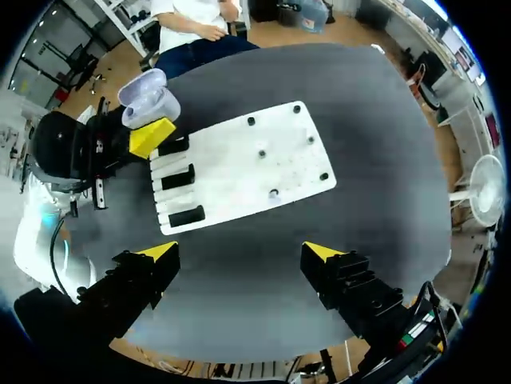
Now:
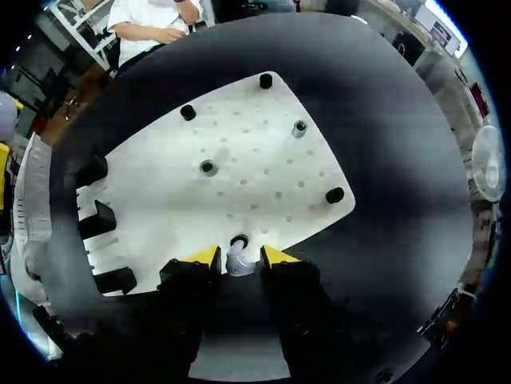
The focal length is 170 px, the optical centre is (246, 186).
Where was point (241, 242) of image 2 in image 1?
[275, 192]
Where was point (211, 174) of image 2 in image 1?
[262, 157]
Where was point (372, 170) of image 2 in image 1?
[350, 168]
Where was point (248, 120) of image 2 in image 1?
[284, 131]
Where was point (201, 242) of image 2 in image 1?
[253, 191]
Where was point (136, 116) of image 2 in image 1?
[209, 113]
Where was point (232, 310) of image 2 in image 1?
[263, 235]
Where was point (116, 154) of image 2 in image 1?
[195, 137]
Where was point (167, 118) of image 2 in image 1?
[236, 121]
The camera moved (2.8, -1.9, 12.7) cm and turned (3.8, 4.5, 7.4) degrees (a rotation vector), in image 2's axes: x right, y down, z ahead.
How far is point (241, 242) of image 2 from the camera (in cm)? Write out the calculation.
In image 1: (275, 192)
Lens distortion: small
With the camera's turn undone = (275, 192) rotated by (-3.8, -4.5, -7.4) degrees = (263, 200)
Disparity in y = 200 - 242 = -42 px
Pixels from centre = 200 - 186 = 14 px
Depth = (focal length × move down - pixels from centre × move ahead) / disparity = (170 × (-1.9) - 14 × 12.7) / (-42) = (-323 - 177.8) / (-42) = -500.8 / (-42) = 11.9 cm
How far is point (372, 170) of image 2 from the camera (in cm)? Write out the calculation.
In image 1: (350, 168)
Lens distortion: too large to triangulate
Estimated depth ≈ 12.9 cm
